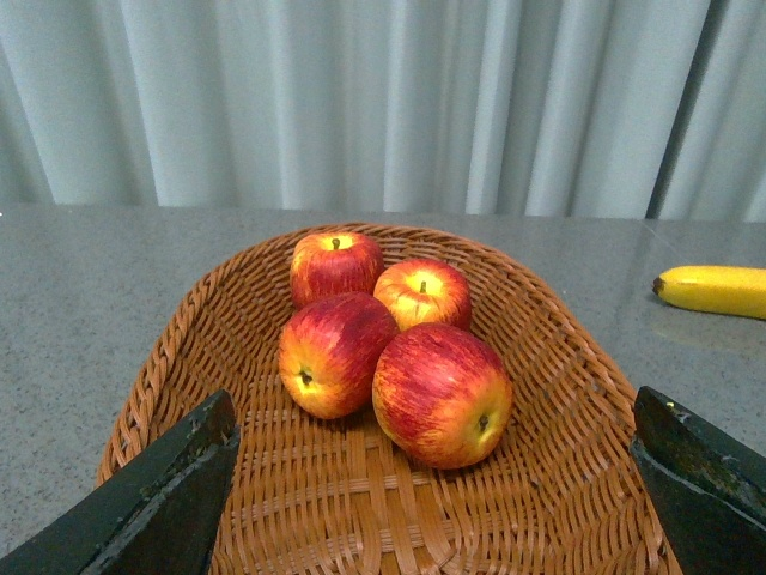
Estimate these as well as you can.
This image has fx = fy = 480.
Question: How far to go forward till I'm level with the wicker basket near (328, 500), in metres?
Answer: 0.080 meters in the pointing direction.

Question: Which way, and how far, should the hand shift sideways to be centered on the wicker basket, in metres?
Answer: 0.036 meters left to line up with the wicker basket.

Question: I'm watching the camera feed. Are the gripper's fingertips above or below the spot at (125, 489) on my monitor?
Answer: In the picture, the gripper's fingertips are above the spot at (125, 489).

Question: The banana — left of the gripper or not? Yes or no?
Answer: No.

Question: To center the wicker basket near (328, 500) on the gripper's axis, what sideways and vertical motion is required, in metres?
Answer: To center the wicker basket near (328, 500) on the tool axis, the gripper moves 0.036 meters left and 0.141 meters down.

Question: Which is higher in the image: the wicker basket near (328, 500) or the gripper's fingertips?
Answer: In the image, the gripper's fingertips appear higher than the wicker basket near (328, 500).

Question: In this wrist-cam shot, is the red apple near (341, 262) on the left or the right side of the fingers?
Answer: Left.

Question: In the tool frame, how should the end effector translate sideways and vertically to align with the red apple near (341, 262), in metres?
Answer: The alignment correction needed for the red apple near (341, 262) in the tool frame is 0.036 meters left and 0.073 meters down.

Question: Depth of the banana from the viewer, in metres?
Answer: 0.407 meters from the camera.

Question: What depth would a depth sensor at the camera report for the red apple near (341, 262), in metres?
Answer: Close to 0.323 meters.

